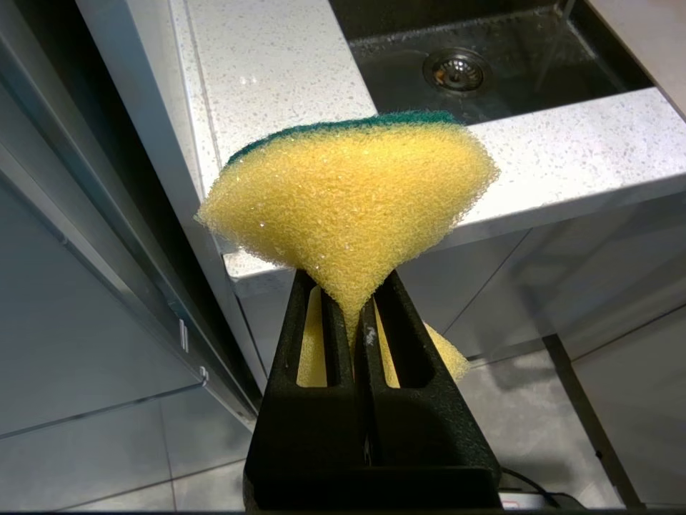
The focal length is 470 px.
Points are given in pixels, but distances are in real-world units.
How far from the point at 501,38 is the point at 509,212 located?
0.550 meters

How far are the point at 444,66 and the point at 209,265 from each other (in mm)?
583

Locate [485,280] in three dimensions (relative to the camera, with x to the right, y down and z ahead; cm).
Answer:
(17.6, 2.8, 59.6)

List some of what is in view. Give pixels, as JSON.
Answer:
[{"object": "yellow sponge", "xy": [347, 208]}]

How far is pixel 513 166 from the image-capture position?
0.408 meters

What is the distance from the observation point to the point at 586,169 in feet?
1.344

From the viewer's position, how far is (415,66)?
76.1cm

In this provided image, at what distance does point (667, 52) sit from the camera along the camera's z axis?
0.476 m

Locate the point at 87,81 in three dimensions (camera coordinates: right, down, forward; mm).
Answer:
(-115, -80, 201)

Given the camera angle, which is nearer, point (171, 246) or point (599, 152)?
point (171, 246)

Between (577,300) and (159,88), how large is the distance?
2.595ft

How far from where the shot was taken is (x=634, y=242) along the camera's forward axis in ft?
2.005

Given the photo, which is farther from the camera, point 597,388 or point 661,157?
point 597,388

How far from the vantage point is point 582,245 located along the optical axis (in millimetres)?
566

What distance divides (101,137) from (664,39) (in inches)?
20.93

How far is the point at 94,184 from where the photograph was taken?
21.3cm

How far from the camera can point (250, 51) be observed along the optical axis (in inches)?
17.89

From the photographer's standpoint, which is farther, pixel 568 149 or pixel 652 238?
pixel 652 238
